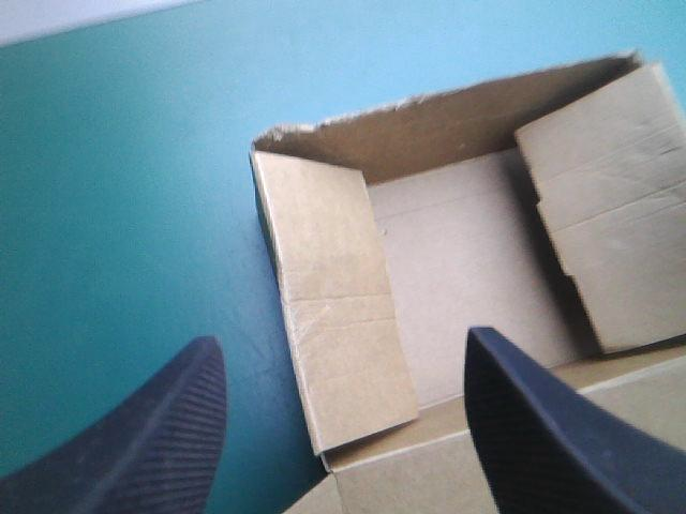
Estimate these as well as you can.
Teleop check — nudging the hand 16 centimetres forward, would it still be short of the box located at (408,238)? Yes
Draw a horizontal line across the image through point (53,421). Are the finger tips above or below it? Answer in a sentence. The finger tips appear above point (53,421) in the image.
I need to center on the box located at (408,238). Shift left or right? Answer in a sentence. Compared with the jaws, the box located at (408,238) is off to the right.
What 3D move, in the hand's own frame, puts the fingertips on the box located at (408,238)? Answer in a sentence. The fingertips will meet the box located at (408,238) after a gripper-frame move of 5.8 centimetres to the right, 8.7 centimetres down and 30.0 centimetres forward.
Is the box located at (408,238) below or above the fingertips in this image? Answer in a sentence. In the image, the box located at (408,238) is above the fingertips.
